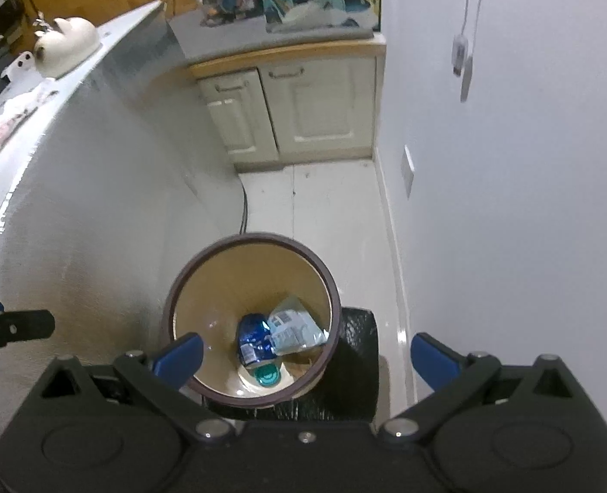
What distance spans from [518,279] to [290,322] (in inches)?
15.54

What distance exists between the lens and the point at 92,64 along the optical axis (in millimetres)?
415

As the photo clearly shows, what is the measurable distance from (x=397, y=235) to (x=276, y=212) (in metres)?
0.435

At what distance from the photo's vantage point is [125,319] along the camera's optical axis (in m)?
0.470

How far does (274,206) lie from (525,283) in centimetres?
94.8

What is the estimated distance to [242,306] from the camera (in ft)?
1.996

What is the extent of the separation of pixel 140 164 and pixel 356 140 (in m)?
0.787

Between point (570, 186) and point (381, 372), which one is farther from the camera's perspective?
point (381, 372)

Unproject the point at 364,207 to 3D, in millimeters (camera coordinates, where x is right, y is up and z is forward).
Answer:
(209, 134, 1091)

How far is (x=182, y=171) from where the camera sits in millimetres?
712

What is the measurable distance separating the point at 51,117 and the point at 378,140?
970 mm

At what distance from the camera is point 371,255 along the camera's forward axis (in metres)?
0.998

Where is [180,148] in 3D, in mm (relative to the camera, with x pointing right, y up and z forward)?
(-294, 236, 704)

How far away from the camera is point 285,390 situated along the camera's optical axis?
1.177ft

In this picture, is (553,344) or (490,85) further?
(490,85)

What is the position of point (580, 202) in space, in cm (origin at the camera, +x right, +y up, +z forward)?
(21.0, 3.6, 17.5)

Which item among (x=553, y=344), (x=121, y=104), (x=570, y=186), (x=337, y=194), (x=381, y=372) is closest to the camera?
(x=570, y=186)

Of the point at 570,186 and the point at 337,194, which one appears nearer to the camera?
the point at 570,186

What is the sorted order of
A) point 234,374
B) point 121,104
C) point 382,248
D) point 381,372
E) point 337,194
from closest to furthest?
point 121,104 → point 234,374 → point 381,372 → point 382,248 → point 337,194

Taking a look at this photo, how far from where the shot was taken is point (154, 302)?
56.3 centimetres

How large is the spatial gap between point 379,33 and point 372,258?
690mm

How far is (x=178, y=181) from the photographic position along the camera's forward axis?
69.6cm

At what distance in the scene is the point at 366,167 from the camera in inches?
46.40
